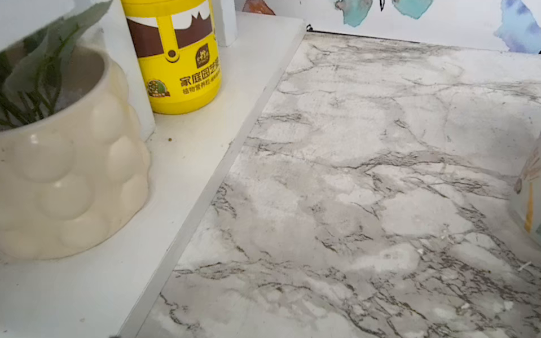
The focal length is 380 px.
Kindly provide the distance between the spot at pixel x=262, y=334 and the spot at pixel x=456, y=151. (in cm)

19.6 centimeters

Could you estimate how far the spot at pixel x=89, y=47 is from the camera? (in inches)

8.7 inches

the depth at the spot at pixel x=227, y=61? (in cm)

36.6 centimeters

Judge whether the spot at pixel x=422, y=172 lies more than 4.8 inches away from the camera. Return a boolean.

true

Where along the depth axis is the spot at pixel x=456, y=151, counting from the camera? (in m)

0.287 meters

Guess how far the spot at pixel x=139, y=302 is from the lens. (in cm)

20.2 centimeters

